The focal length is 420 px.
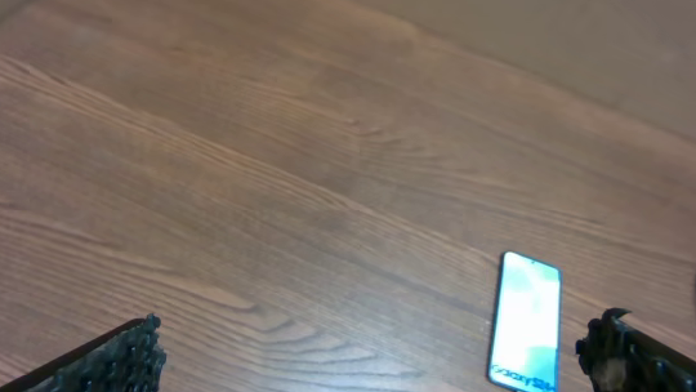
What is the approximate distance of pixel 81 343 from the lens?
385 millimetres

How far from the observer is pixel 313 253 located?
470mm

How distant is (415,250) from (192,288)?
0.248 meters

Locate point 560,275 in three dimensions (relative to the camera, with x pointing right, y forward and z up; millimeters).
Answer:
(260, 505, -97)

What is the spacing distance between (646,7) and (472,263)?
0.450 meters

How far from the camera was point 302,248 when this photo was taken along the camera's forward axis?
18.51 inches

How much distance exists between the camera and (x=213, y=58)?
1.937 ft

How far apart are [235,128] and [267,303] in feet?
0.757

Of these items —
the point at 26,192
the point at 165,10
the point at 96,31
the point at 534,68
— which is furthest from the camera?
the point at 534,68

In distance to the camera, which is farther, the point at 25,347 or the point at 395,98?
the point at 395,98

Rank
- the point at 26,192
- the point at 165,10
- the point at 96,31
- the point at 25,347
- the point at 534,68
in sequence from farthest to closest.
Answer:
the point at 534,68 > the point at 165,10 > the point at 96,31 > the point at 26,192 > the point at 25,347

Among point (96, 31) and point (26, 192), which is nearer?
point (26, 192)

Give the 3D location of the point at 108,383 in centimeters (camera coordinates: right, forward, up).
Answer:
(-4.4, 7.8, -3.4)

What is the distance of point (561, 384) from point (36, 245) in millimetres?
563

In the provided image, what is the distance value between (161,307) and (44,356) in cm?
10.0

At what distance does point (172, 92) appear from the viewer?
1.798 feet

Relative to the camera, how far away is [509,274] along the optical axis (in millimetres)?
495

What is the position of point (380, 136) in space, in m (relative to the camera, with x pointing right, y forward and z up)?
(0.045, 0.575, 0.082)

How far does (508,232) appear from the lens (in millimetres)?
533

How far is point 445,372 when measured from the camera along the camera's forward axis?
430 mm

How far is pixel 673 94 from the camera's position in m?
0.654

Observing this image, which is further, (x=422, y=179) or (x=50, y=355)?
(x=422, y=179)

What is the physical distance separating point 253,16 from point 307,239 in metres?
0.384
